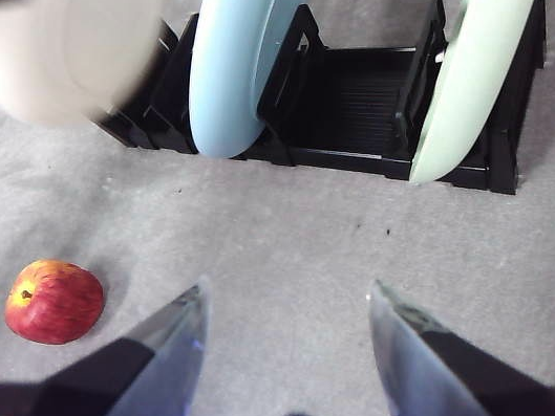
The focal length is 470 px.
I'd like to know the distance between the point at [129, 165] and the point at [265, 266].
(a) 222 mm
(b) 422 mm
(a) 222 mm
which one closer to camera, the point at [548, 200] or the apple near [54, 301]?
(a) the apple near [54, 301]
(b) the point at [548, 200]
(b) the point at [548, 200]
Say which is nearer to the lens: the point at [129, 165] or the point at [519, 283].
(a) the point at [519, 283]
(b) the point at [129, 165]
(a) the point at [519, 283]
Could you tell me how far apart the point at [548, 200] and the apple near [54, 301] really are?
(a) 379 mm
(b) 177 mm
(a) 379 mm
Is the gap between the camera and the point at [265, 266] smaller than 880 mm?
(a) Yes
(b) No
(a) Yes
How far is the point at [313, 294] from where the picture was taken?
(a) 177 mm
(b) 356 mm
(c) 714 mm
(b) 356 mm
